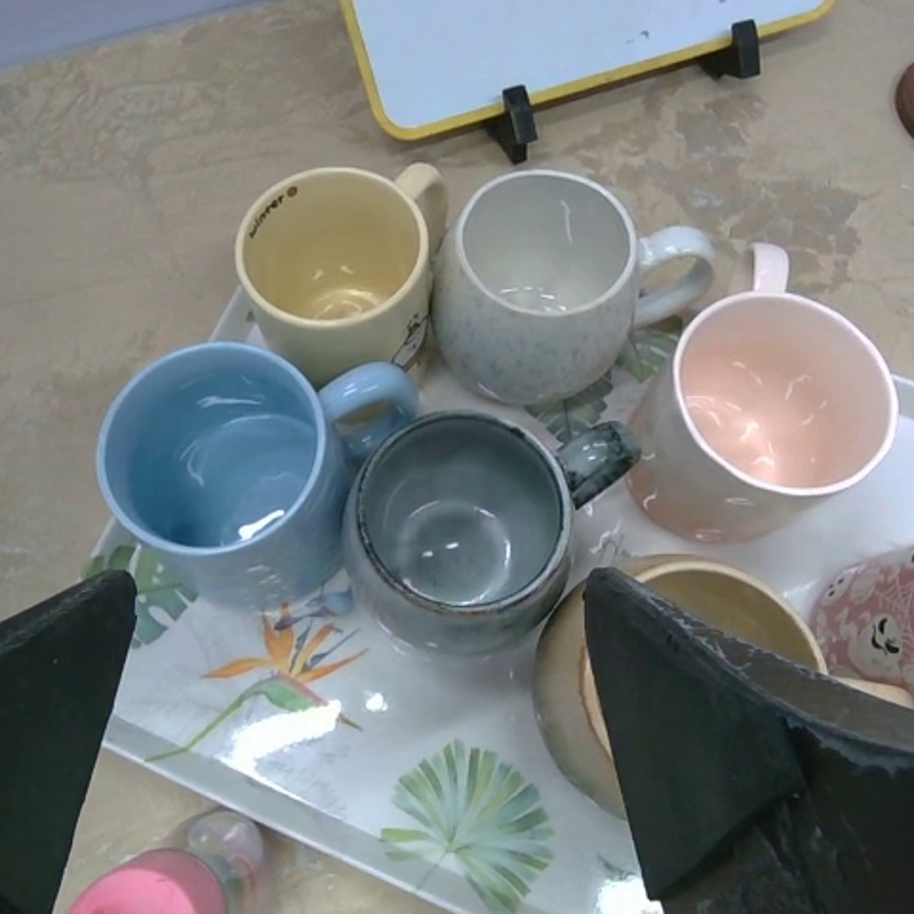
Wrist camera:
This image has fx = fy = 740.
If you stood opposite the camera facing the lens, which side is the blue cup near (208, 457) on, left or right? right
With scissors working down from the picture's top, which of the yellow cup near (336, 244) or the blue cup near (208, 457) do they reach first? the yellow cup
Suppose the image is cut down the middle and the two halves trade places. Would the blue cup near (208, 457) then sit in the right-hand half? yes
